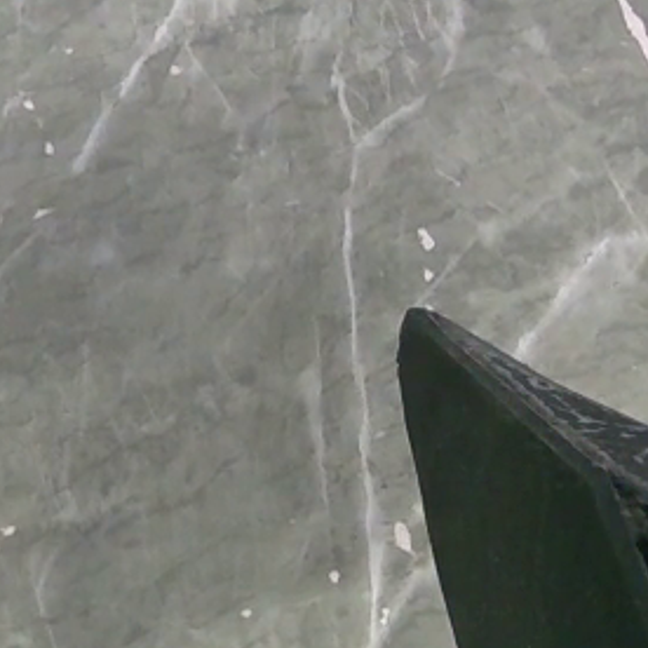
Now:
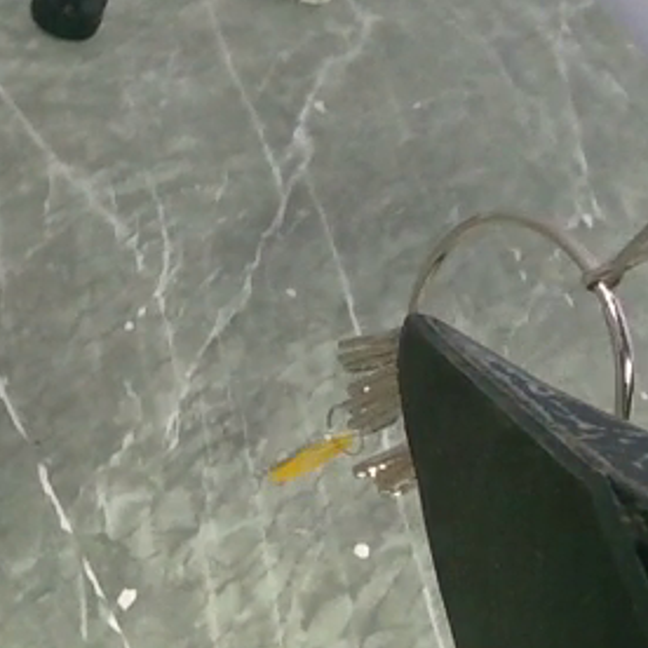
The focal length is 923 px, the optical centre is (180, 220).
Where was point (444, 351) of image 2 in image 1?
on the gripper
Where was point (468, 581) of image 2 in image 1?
on the gripper
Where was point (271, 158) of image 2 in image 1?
out of view
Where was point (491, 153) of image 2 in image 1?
out of view
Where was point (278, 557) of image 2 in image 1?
out of view
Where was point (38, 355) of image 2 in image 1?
out of view
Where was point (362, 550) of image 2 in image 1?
out of view
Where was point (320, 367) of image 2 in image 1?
out of view
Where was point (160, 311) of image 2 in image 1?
out of view
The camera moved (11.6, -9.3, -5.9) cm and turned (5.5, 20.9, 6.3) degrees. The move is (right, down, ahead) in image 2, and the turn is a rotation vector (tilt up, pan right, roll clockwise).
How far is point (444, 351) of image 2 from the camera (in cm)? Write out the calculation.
In image 1: it moves with the camera, so can't triangulate
Estimated depth ≈ 12.7 cm
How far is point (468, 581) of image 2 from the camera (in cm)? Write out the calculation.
In image 1: it moves with the camera, so can't triangulate
Estimated depth ≈ 11.5 cm
